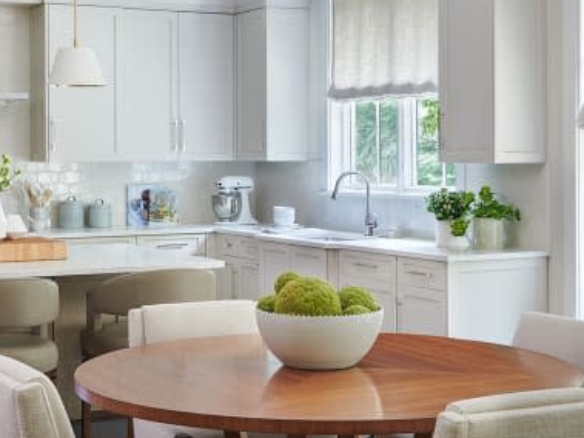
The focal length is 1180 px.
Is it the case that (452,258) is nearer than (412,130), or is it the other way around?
(452,258)

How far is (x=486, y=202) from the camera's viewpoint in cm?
574

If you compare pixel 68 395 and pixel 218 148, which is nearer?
pixel 68 395

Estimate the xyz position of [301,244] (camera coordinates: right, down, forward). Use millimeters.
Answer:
(48, 137, 6375)

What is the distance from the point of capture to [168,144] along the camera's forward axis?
747cm

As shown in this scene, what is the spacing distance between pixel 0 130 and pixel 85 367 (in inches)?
176

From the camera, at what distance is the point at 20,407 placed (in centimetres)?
245

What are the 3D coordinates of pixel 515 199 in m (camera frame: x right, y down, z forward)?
(1.07, -0.09, 5.82)

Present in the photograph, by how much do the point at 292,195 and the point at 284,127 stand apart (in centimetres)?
52

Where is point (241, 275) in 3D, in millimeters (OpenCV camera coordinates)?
(-306, 338, 7091)

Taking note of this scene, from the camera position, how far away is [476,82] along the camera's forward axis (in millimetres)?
5597

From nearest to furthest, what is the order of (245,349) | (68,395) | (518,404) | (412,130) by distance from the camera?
1. (518,404)
2. (245,349)
3. (68,395)
4. (412,130)

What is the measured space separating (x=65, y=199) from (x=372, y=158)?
6.47 ft

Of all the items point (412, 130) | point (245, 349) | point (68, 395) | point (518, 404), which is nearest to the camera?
point (518, 404)

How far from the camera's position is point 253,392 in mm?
2744

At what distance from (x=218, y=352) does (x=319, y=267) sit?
2995 mm

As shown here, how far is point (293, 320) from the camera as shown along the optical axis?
2964 millimetres

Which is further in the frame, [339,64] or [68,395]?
[339,64]

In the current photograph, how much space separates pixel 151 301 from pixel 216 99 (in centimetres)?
321

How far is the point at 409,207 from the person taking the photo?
259 inches

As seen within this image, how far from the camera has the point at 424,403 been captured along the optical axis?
105 inches

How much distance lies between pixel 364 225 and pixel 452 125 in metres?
1.30

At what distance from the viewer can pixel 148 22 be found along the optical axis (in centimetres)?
736
